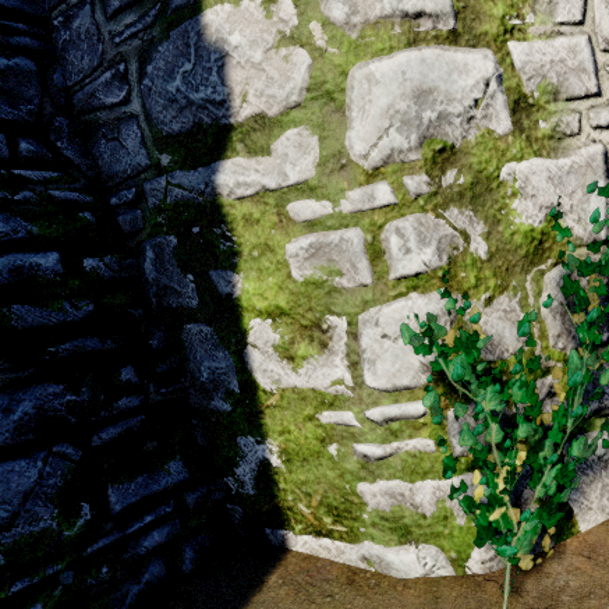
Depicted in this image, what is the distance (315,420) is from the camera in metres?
2.84

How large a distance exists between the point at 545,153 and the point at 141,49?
2.74 m

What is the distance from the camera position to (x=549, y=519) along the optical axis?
215cm

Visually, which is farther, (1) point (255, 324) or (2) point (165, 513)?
(2) point (165, 513)

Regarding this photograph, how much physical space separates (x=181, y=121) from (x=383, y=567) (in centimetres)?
312

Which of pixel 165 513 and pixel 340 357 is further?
pixel 165 513

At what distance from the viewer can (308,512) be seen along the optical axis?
3040 mm

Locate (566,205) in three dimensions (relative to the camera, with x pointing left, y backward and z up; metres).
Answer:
(-1.52, -2.41, 0.58)

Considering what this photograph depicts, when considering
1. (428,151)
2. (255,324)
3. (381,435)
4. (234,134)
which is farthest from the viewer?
(255,324)

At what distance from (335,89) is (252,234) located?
1.00m

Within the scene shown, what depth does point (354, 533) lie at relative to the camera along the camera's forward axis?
9.28 feet

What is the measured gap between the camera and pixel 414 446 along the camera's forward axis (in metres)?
2.53

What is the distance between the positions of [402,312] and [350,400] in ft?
2.04

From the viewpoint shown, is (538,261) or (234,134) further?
(234,134)

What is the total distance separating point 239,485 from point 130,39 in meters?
3.26

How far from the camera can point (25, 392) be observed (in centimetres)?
294

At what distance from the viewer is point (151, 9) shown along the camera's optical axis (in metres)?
3.01

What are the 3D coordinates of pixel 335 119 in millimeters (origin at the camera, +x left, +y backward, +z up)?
(-176, -2380, 1009)

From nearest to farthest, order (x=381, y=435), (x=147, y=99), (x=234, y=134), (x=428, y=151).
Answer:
(x=428, y=151) → (x=381, y=435) → (x=234, y=134) → (x=147, y=99)

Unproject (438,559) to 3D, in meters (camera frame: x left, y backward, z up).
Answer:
(-0.80, -2.60, -1.49)

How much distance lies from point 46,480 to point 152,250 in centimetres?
162

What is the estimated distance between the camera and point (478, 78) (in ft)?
7.51

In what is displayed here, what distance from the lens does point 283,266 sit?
9.04 feet
